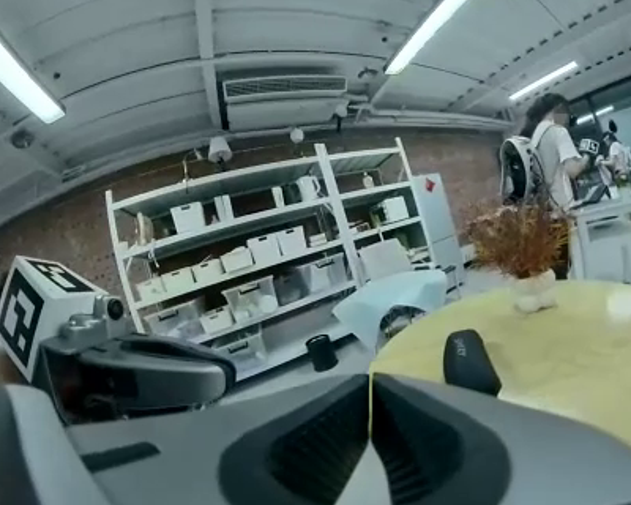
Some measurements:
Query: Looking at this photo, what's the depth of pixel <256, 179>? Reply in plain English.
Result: The depth of pixel <256, 179> is 2.36 metres.
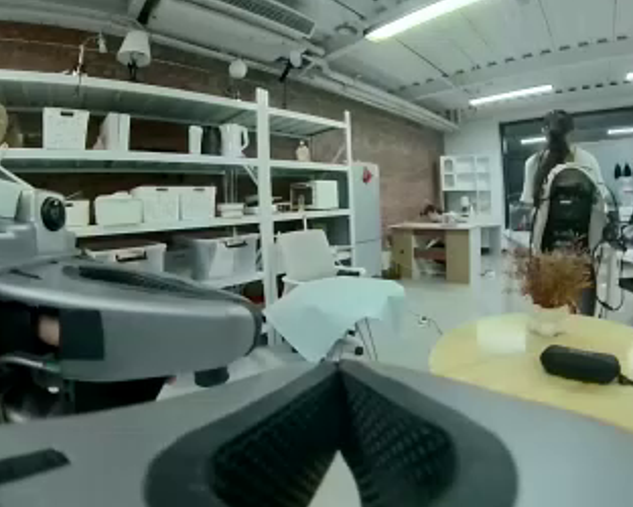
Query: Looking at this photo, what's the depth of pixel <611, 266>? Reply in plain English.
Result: The depth of pixel <611, 266> is 1.39 metres.
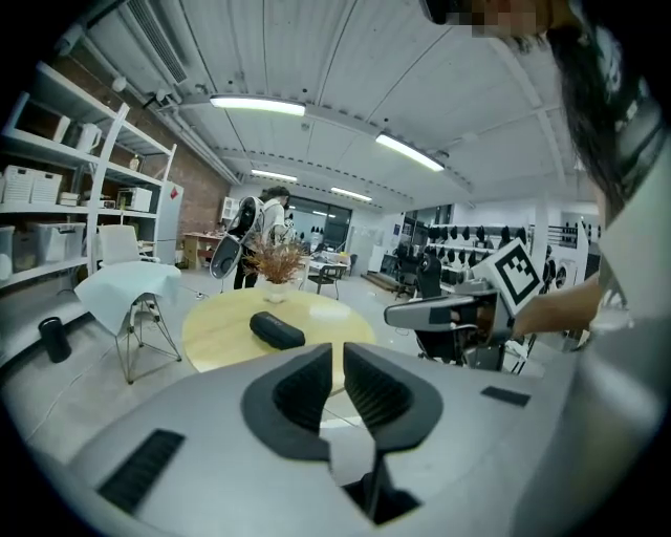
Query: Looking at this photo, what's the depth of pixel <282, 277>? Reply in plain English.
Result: The depth of pixel <282, 277> is 0.55 metres.
